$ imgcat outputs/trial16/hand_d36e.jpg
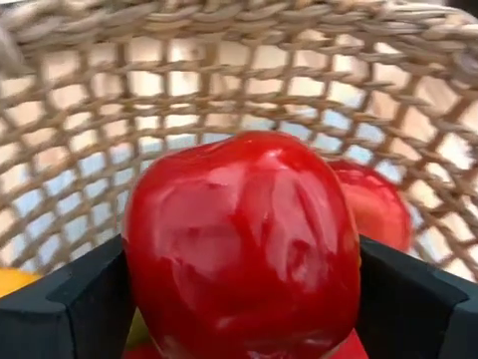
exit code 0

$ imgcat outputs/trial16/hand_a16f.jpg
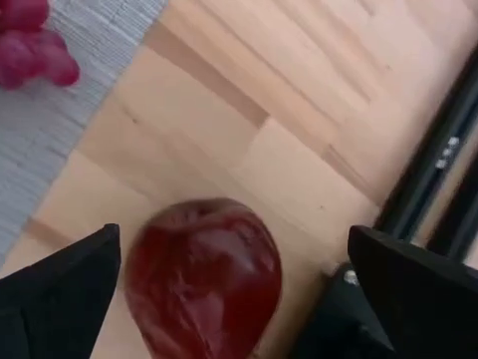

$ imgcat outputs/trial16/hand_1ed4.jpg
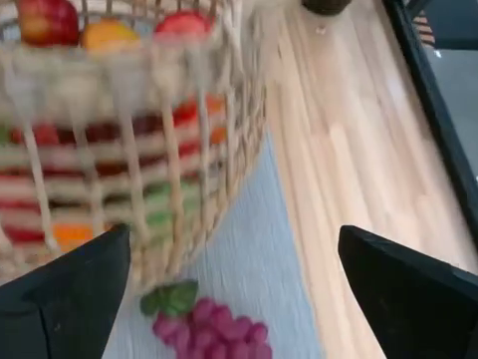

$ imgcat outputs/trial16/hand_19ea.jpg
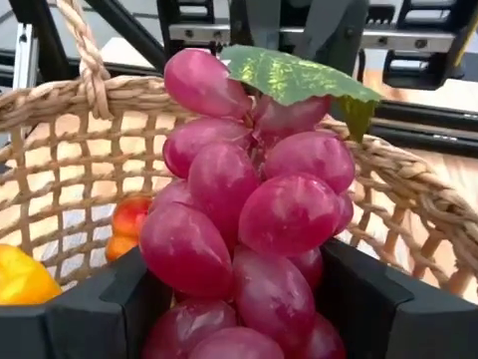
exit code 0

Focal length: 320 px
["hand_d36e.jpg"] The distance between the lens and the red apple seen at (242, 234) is 8.0 centimeters.
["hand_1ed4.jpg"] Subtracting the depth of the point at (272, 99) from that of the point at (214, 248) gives -9.0 centimeters.
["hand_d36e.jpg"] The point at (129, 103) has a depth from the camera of 21.5 centimeters.
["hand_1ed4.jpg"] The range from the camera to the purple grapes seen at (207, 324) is 27.6 centimeters.
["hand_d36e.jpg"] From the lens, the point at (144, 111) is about 22.3 centimeters away.
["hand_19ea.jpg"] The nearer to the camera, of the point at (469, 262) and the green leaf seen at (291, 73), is the green leaf seen at (291, 73).
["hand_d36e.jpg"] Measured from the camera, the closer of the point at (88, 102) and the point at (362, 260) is the point at (362, 260).
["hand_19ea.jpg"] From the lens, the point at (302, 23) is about 19.2 centimeters away.
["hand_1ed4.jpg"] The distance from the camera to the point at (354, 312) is 36.2 centimeters.
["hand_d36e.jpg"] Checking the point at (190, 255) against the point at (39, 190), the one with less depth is the point at (190, 255).
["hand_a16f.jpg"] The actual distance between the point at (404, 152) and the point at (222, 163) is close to 14.9 centimeters.
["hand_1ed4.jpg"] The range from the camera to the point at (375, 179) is 43.1 centimeters.
